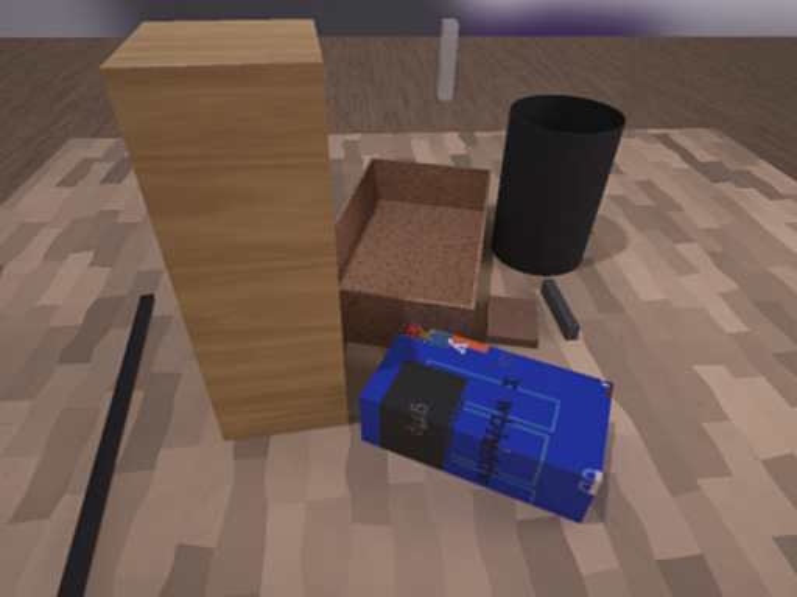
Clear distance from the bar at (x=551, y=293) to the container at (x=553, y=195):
0.9 in
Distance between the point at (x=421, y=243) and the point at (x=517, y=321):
6.3 in
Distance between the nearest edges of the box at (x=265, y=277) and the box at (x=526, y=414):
0.6 in
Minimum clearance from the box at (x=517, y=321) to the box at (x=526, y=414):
2.1 in
